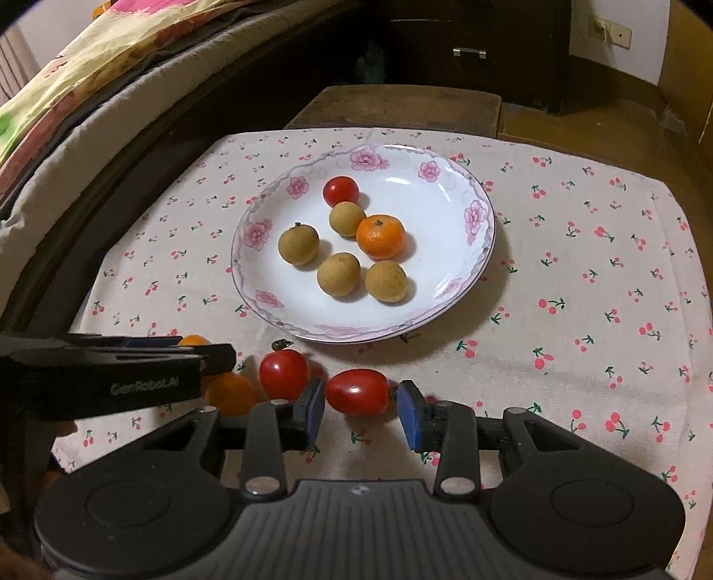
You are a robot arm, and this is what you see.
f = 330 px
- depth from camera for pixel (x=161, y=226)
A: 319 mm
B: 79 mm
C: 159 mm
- A
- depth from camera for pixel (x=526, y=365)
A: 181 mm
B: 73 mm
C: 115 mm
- A
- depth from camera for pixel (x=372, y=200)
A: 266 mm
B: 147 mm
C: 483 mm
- A
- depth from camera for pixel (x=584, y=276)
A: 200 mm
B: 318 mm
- A
